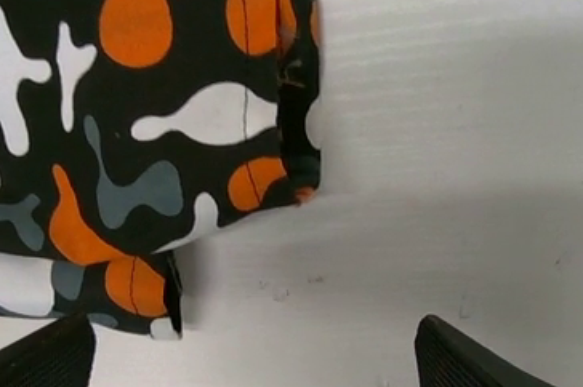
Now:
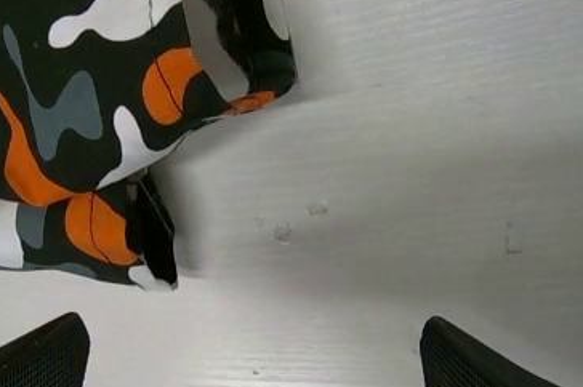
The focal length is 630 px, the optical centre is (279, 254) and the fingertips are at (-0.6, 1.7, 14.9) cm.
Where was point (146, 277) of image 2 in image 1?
[164, 327]
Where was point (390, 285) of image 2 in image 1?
[365, 338]
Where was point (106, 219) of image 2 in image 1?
[146, 278]
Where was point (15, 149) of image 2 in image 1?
[62, 215]
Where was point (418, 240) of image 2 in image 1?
[394, 304]
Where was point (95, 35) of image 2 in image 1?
[181, 136]
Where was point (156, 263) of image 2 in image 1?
[172, 316]
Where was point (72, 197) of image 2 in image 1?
[118, 258]
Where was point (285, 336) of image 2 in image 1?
[264, 381]
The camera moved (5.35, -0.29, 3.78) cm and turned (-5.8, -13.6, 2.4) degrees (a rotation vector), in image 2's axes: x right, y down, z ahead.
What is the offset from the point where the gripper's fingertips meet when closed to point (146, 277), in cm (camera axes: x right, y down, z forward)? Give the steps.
Same point in image 1: (164, 327)
Lens distortion: small
With the camera's turn undone = (164, 327) rotated by (5.8, 13.6, -2.4) degrees = (317, 264)
Disparity in x = 317 - 146 = 171 px
Pixels from centre = 317 - 279 = 38 px
Depth = (focal length * move right - pixels from centre * move ahead) / disparity = (630 * 5.35 - 38 * 3.78) / 171 = (3370.5 - 143.64) / 171 = 3226.86 / 171 = 18.9 cm
Right of the camera = (x - centre x) * depth / focal length = (146 - 279) * 18.9 / 630 = -4.0 cm
Down from the camera = (y - centre y) * depth / focal length = (277 - 254) * 18.9 / 630 = 0.7 cm
From the fingertips = (right, down, depth) - fingertips = (-4.0, 0.7, 18.9) - (-0.6, 1.7, 14.9) = (-3.4, -1.0, 4.0) cm
If I closed now, would that point be between the fingertips? no
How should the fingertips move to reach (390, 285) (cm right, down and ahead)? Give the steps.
Same point in image 1: (365, 338)
Lens distortion: small
With the camera's turn undone = (365, 338) rotated by (5.8, 13.6, -2.4) degrees = (527, 270)
Disparity in x = 527 - 390 = 137 px
Pixels from centre = 527 - 279 = 248 px
Depth = (focal length * move right - pixels from centre * move ahead) / disparity = (630 * 5.35 - 248 * 3.78) / 137 = (3370.5 - 937.44) / 137 = 2433.06 / 137 = 17.8 cm
Right of the camera = (x - centre x) * depth / focal length = (390 - 279) * 17.8 / 630 = 3.1 cm
Down from the camera = (y - centre y) * depth / focal length = (285 - 254) * 17.8 / 630 = 0.9 cm
From the fingertips = (right, down, depth) - fingertips = (3.1, 0.9, 17.8) - (-0.6, 1.7, 14.9) = (3.7, -0.8, 2.9) cm
If I closed now, would that point be between the fingertips? no
